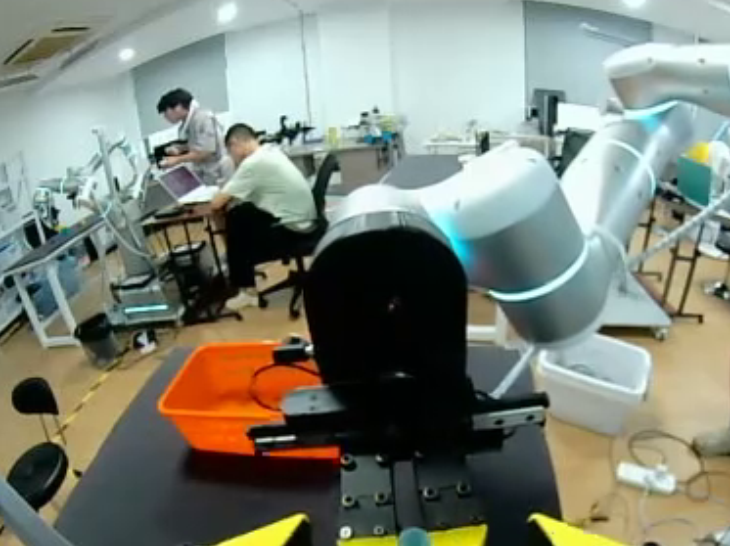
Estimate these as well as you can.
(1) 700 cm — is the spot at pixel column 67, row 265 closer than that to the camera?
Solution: yes
